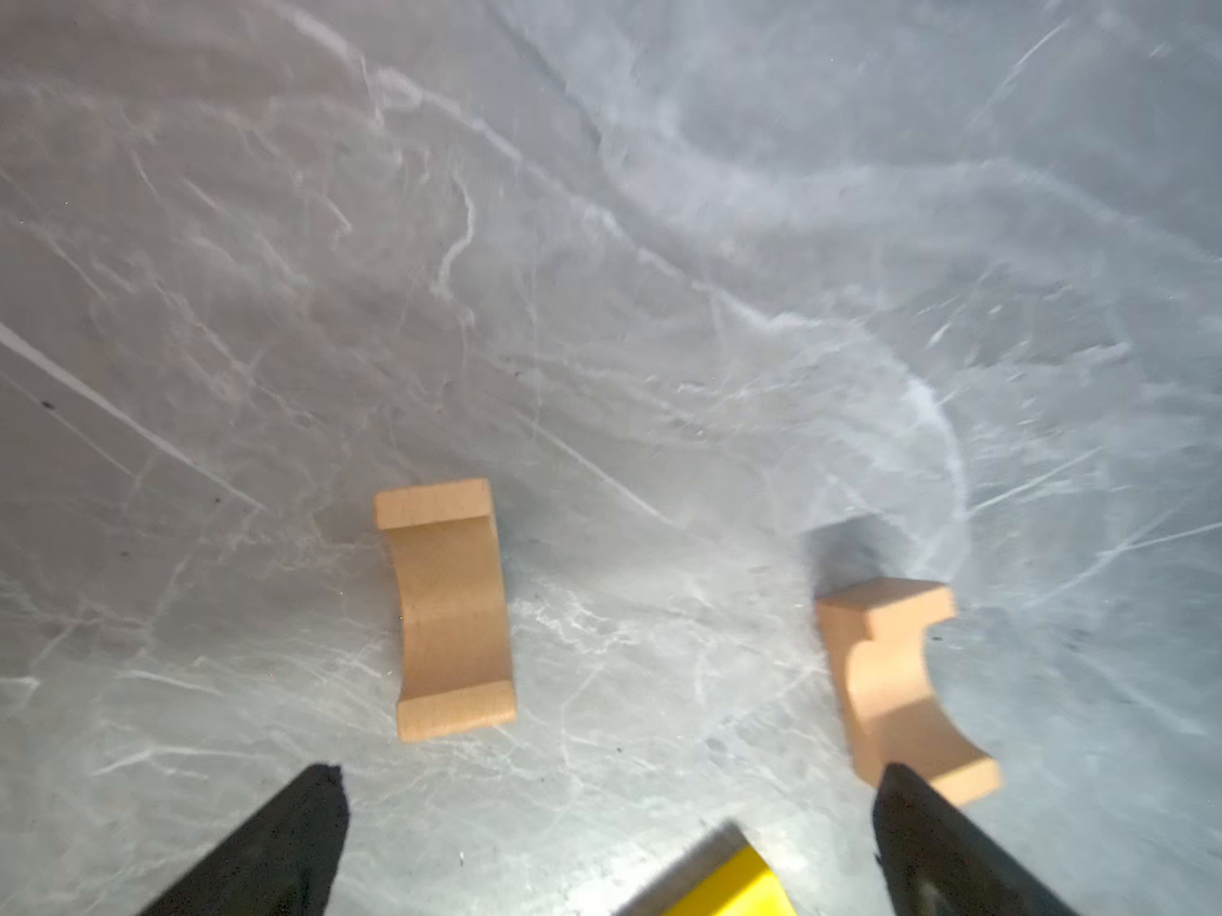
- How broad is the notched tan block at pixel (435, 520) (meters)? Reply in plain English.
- From the image, the width of the notched tan block at pixel (435, 520) is estimated at 0.029 m.
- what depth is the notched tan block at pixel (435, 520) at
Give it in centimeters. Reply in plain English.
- The range from the camera to the notched tan block at pixel (435, 520) is 14.4 cm.
